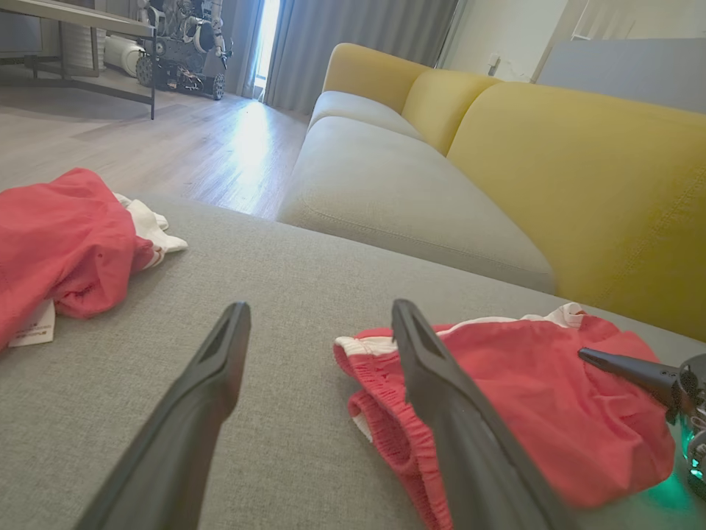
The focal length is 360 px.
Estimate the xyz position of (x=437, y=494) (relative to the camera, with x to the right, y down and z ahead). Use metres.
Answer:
(0.042, 0.112, 0.174)

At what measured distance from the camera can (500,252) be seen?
718 millimetres

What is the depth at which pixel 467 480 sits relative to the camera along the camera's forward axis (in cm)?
6.1

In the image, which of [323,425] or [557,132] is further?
[557,132]

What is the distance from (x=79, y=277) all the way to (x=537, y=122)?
1.152 metres

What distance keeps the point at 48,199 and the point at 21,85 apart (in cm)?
241.3

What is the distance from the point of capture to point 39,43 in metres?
1.900

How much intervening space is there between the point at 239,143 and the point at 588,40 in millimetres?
1677

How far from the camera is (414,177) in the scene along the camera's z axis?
0.919 meters

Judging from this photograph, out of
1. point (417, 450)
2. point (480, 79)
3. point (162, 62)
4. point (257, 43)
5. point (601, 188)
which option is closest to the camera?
point (417, 450)

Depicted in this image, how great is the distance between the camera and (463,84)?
1.733 metres

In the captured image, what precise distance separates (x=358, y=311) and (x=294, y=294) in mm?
61

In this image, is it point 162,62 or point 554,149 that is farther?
point 162,62

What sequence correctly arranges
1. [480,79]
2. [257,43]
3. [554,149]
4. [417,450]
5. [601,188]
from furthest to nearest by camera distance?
[257,43] > [480,79] > [554,149] > [601,188] > [417,450]

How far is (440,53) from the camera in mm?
3386

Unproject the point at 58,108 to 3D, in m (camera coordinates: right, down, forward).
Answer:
(-1.485, -0.797, 1.671)

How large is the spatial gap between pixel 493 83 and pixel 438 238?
1245mm

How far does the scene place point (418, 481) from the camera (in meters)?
0.197

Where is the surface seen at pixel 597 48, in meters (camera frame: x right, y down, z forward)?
(0.890, -0.789, 1.388)

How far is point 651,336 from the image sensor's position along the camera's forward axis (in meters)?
0.512

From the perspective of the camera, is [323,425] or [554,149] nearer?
[323,425]

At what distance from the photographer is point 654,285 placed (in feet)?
2.239

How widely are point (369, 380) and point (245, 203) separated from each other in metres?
1.271
